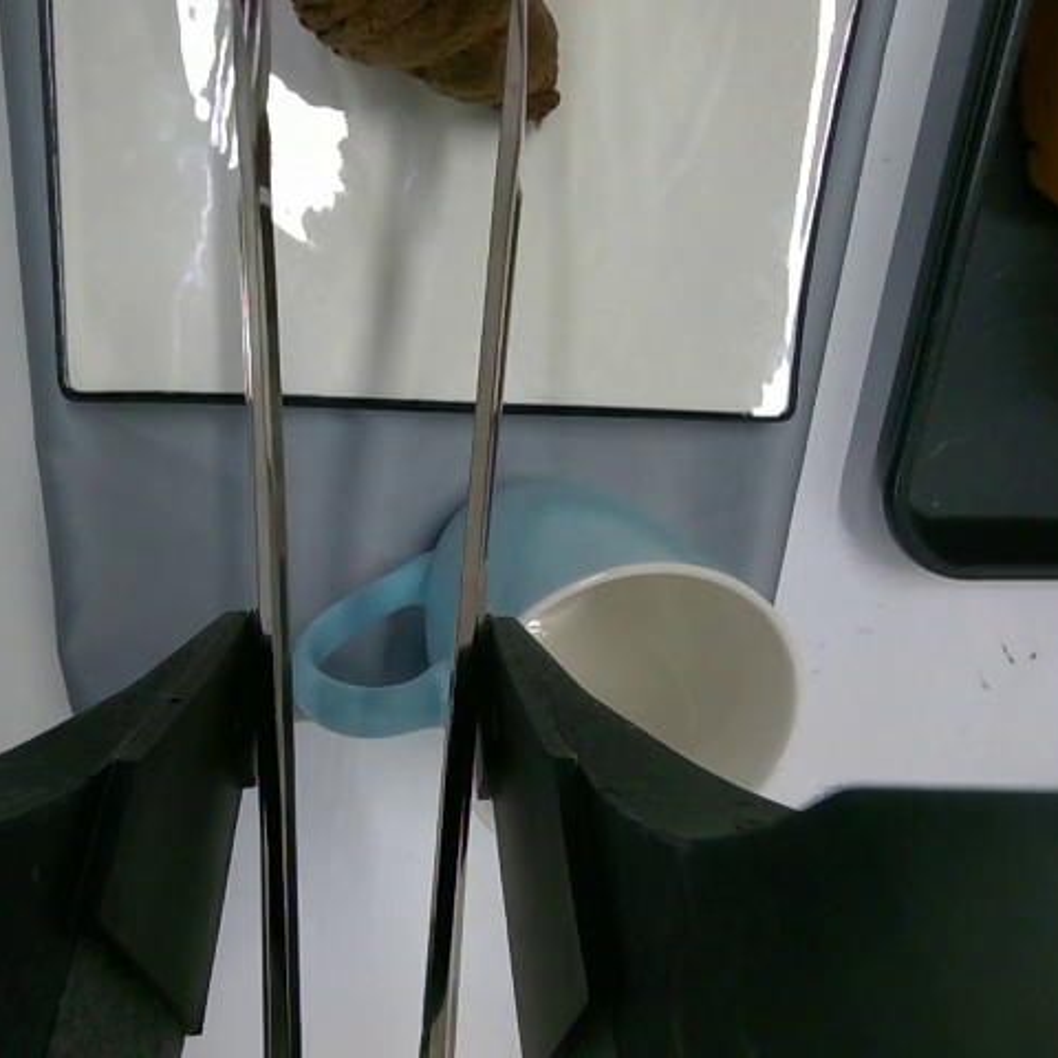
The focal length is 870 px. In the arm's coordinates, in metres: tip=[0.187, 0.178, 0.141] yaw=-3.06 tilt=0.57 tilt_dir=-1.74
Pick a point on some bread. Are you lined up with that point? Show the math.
Bread: at (1052, 93)
Where the gripper would land: (324, 459)
Gap right in the picture ~ 0.215 m
Gap up in the picture ~ 0.106 m
Picture right, in the arm's axes = (cos(yaw), sin(yaw)) = (cos(-3.06), sin(-3.06)) = (-0.997, -0.082)
Picture up, in the arm's axes = (-sin(yaw), cos(yaw)) = (0.082, -0.997)
Move = gap right * picture right + gap up * picture up = 0.215 * (-0.997, -0.082) + 0.106 * (0.082, -0.997) = (-0.206, -0.123) m
Target = tip + move = (0.187, 0.178) + (-0.206, -0.123) = (-0.019, 0.055) m
Length of the move = sqrt((-0.206)**2 + (-0.123)**2) = 0.240 m
Lined up (within 0.02 m)? 0.240 >= 0.02, so no
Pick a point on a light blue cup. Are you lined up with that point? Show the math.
Light blue cup: at (563, 534)
Where the gripper would land: (324, 459)
Gap right in the picture ~ 0.054 m
Gap up in the picture ~ -0.004 m
Picture right, in the arm's axes = (cos(yaw), sin(yaw)) = (cos(-3.06), sin(-3.06)) = (-0.997, -0.082)
Picture up, in the arm's axes = (-sin(yaw), cos(yaw)) = (0.082, -0.997)
Move = gap right * picture right + gap up * picture up = 0.054 * (-0.997, -0.082) + (-0.004) * (0.082, -0.997) = (-0.054, 0.000) m
Target = tip + move = (0.187, 0.178) + (-0.054, 0.000) = (0.133, 0.178) m
Length of the move = sqrt((-0.054)**2 + 0.000**2) = 0.054 m
Lined up (within 0.02 m)? 0.054 >= 0.02, so no
